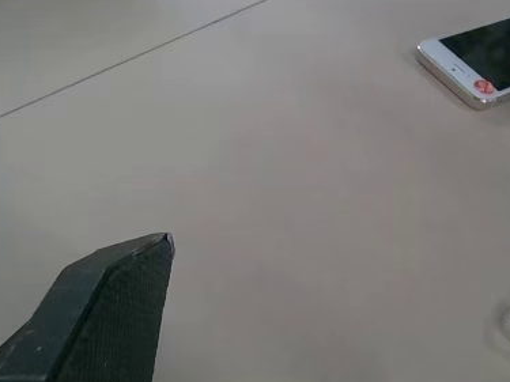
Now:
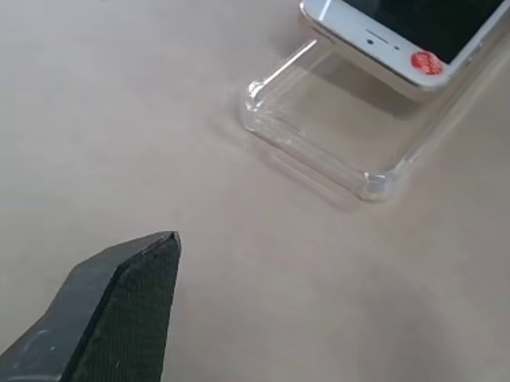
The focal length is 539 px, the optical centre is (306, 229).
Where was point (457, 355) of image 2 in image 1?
out of view
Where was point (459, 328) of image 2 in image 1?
out of view
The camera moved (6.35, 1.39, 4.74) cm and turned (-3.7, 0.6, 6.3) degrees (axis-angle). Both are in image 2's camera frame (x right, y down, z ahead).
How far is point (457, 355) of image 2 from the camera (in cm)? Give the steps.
Same point in image 1: out of view, so can't triangulate
Depth by eye ≈ 13.1 cm
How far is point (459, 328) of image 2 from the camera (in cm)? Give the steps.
Same point in image 1: out of view, so can't triangulate
Depth by eye ≈ 13.6 cm
